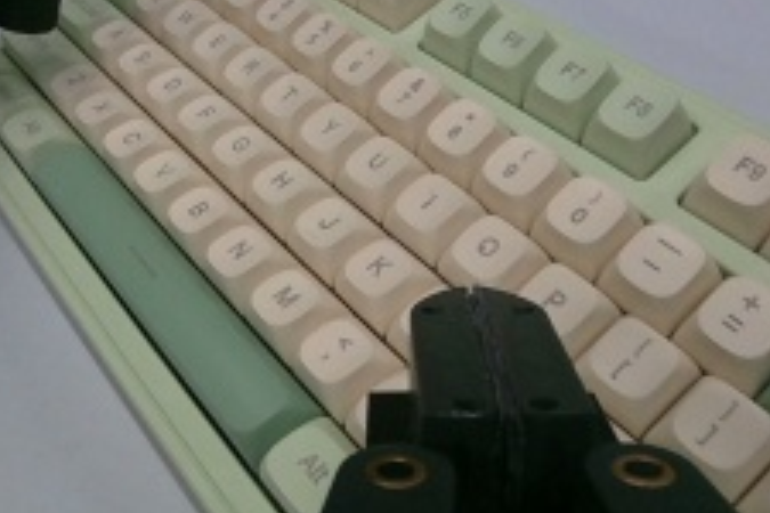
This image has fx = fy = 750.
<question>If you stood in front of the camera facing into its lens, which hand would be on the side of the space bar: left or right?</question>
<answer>right</answer>
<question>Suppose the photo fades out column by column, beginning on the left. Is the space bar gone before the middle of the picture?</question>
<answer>yes</answer>
